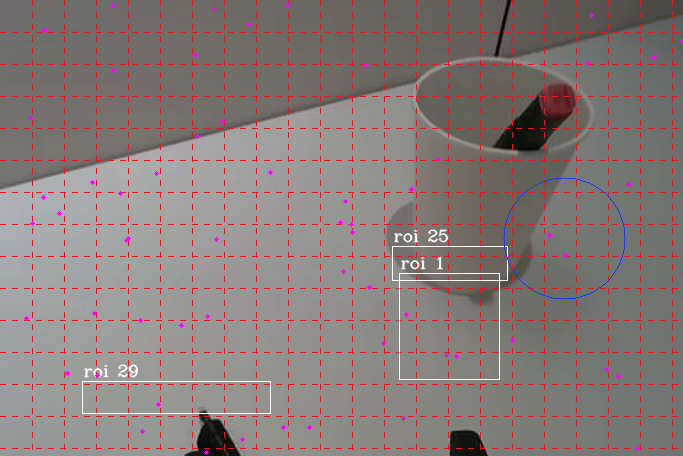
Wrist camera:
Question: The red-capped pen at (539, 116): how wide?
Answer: About 15 mm.

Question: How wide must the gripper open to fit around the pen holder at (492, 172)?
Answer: About 72 mm.

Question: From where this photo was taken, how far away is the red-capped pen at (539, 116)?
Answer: About 235 mm.

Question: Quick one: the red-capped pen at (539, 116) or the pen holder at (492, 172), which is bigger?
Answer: The pen holder.

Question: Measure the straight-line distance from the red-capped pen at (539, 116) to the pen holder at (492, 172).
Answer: About 37 mm.

